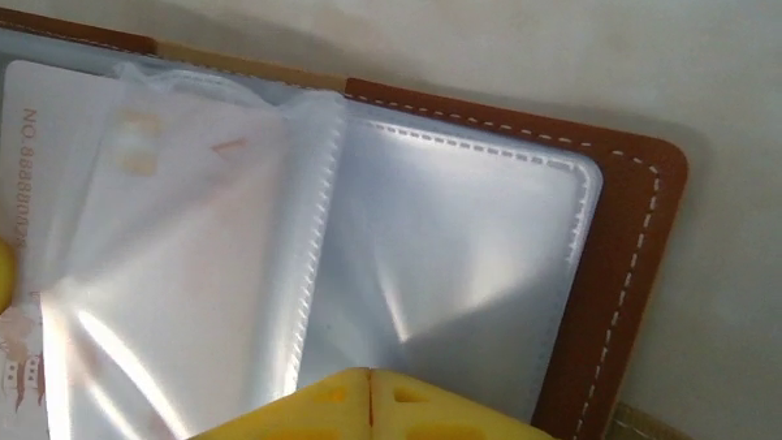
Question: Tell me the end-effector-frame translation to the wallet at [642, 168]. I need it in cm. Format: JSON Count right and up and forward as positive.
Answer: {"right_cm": 4.0, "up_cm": 4.4, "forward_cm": 0.1}

